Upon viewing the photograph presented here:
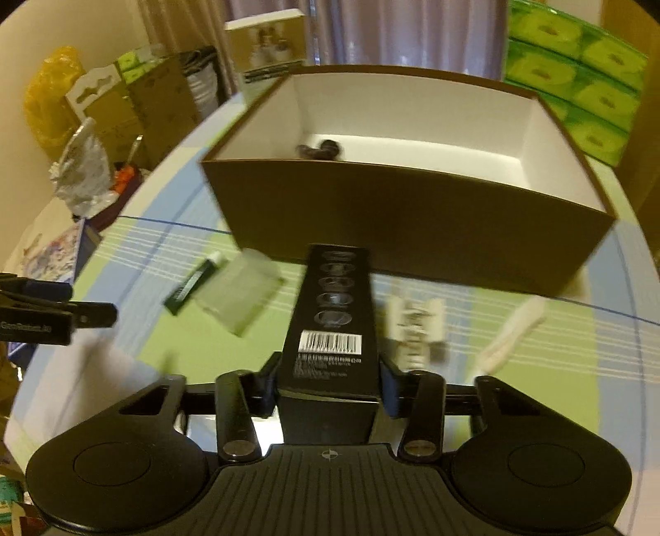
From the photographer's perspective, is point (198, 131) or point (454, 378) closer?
point (454, 378)

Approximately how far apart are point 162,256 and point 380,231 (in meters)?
0.259

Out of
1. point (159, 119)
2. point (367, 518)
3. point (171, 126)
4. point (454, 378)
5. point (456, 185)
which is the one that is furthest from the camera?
point (171, 126)

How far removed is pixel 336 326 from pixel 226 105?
0.625m

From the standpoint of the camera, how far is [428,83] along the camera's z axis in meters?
0.323

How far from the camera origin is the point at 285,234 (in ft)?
0.901

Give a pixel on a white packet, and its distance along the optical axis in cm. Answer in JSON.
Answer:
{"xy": [417, 330], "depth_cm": 21.2}

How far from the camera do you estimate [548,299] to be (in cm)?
25.4

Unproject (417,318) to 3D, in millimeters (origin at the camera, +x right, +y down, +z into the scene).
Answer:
(63, 24, 217)

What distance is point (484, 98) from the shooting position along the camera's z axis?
315mm

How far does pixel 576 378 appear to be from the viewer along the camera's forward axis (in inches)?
8.11

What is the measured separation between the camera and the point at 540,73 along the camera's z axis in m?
0.336

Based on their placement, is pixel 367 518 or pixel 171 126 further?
pixel 171 126

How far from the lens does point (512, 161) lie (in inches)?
14.64

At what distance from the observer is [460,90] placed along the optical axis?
0.318 meters

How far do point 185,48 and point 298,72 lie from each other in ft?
5.200

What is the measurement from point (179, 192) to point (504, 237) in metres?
0.414

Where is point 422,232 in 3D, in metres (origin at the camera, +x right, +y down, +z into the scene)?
(0.073, -0.041, 0.233)

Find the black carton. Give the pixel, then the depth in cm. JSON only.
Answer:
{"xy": [330, 322], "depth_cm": 13.7}
